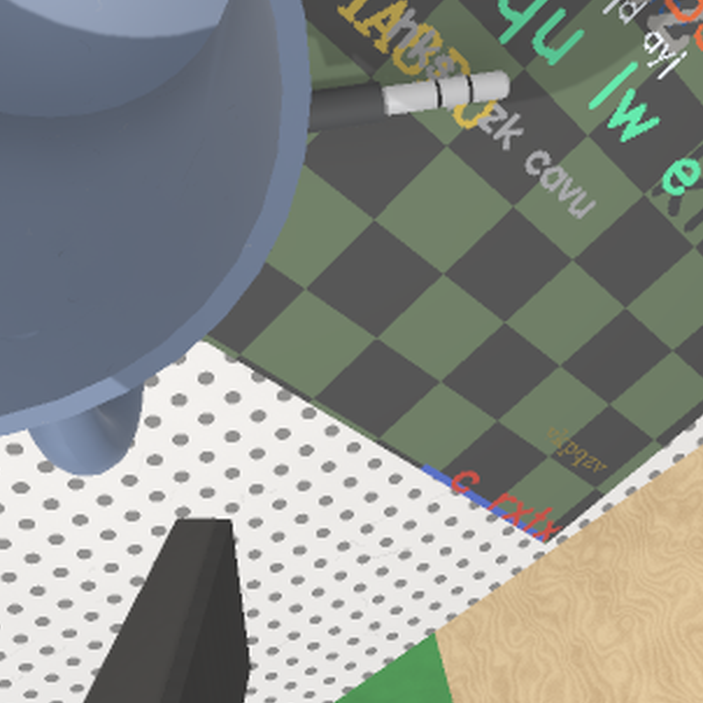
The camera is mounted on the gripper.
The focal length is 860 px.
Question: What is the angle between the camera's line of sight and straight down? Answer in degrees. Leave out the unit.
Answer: 37

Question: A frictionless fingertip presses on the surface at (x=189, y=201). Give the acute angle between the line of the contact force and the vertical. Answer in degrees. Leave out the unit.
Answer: 90

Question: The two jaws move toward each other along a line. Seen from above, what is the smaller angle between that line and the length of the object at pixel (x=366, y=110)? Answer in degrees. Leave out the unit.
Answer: 4

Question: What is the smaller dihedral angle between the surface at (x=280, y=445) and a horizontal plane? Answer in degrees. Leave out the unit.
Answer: 0

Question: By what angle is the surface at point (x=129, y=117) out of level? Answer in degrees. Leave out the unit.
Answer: 90

